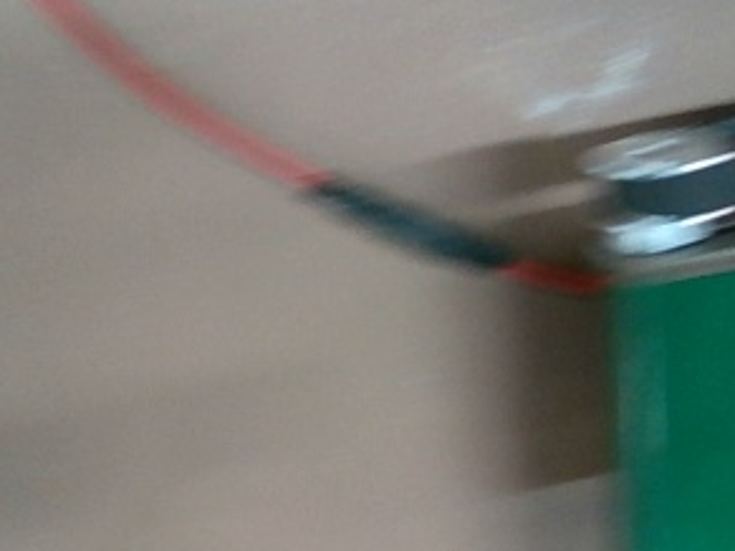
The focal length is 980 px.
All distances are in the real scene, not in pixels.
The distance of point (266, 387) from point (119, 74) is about one hundred millimetres.
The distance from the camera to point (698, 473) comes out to two hundred forty-nine millimetres.
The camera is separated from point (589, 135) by two hundred eighty-four millimetres.
